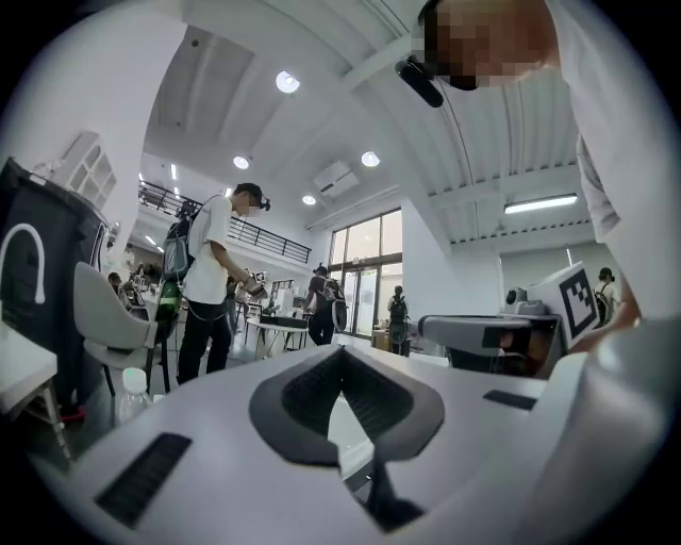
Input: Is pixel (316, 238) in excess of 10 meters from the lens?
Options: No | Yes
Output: No
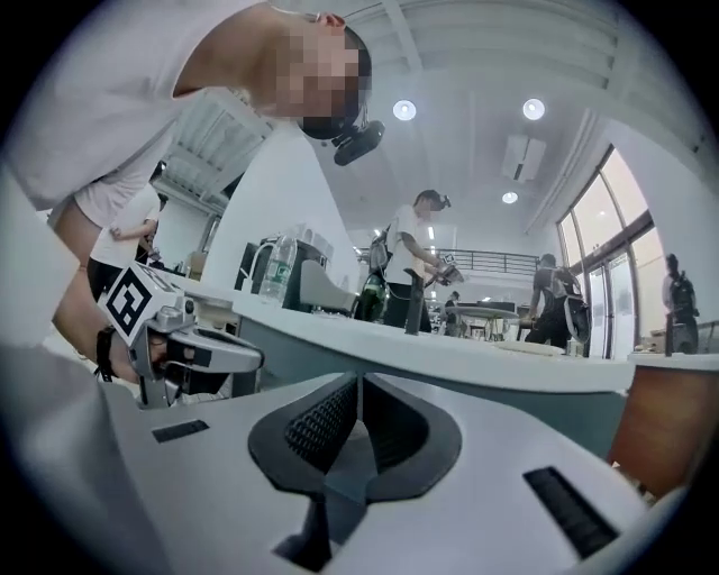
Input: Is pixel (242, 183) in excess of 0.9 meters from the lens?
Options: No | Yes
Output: Yes
